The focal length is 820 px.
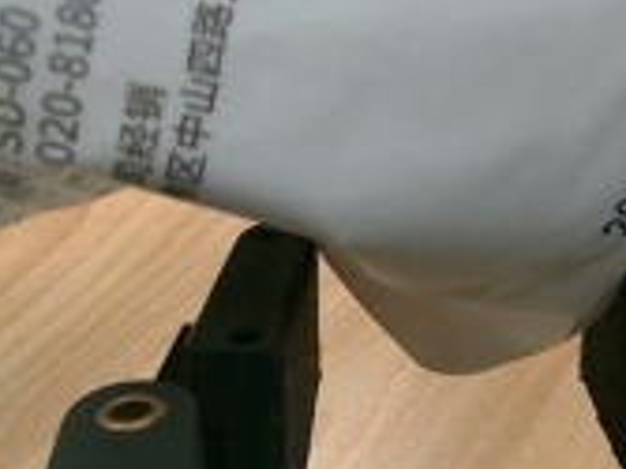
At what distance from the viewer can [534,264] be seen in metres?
0.073

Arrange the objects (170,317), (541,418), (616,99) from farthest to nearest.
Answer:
(170,317) → (541,418) → (616,99)

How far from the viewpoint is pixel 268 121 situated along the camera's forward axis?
63 millimetres

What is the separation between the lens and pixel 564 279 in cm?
7.7

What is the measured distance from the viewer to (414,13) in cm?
6.1

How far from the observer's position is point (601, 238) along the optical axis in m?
0.072

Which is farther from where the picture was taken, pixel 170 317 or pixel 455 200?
pixel 170 317

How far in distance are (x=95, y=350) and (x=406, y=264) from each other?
166 mm

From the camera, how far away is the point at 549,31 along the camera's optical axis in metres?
0.061

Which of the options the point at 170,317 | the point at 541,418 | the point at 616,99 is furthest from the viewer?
the point at 170,317

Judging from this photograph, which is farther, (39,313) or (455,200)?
(39,313)

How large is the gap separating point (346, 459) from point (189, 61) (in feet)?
0.473

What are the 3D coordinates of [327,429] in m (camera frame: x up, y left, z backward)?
(-0.047, -0.004, -0.196)

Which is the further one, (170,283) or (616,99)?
(170,283)

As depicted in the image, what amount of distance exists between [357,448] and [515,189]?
136 millimetres

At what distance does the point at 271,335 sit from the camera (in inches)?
2.90

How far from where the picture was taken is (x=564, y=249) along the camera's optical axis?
0.072 meters

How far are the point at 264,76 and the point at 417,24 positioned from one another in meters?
0.012

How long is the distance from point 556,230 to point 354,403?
13.9 centimetres

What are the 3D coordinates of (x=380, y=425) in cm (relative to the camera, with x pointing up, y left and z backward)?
(-4.7, -1.7, -19.7)

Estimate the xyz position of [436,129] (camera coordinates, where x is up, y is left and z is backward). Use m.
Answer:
(0.008, -0.010, -0.063)

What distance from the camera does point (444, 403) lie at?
0.202 meters
